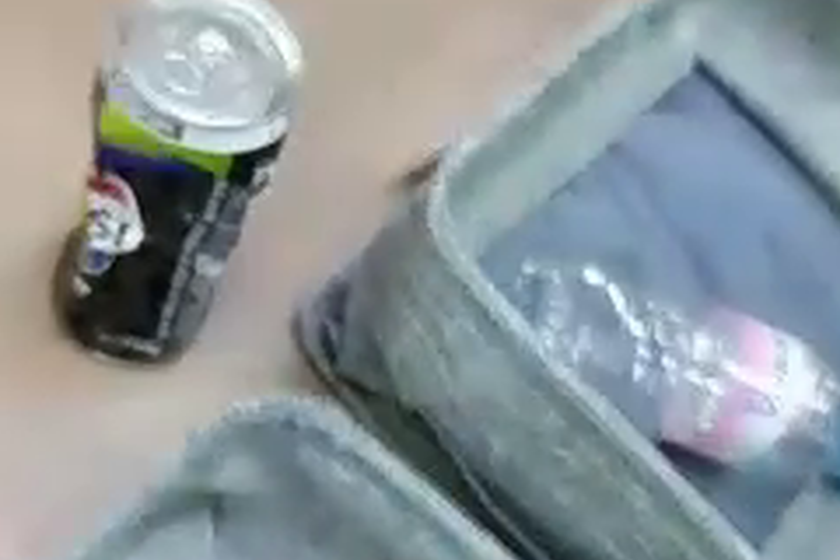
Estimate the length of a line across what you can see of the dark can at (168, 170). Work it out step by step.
True size ≈ 4.8 cm
Edge pixels: (95, 146), (255, 199)
Size in the image = √((255 − 95)² + (199 − 146)²) = 169 px
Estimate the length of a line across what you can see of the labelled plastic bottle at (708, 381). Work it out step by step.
True size ≈ 5.4 cm
Edge pixels: (686, 449), (731, 312)
Size in the image = √((731 − 686)² + (449 − 312)²) = 144 px
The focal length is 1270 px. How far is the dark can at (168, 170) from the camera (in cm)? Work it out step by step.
Depth = focal length × true size ÷ size in the image = 1270 × 4.8 ÷ 169 = 36.1 cm
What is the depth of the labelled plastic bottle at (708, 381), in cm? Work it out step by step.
Depth = focal length × true size ÷ size in the image = 1270 × 5.4 ÷ 144 = 47.6 cm
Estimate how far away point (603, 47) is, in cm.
44.6
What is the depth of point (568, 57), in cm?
40.8
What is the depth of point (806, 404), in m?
0.458
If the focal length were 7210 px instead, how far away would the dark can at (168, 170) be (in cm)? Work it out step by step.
Depth = focal length × true size ÷ size in the image = 7210 × 4.8 ÷ 169 = 204.8 cm
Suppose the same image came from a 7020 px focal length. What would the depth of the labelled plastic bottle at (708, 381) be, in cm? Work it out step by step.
Depth = focal length × true size ÷ size in the image = 7020 × 5.4 ÷ 144 = 263.2 cm
